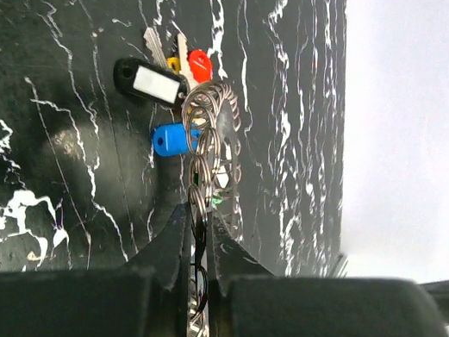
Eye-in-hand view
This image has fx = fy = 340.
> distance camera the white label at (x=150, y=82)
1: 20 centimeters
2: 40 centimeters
1: 20 centimeters
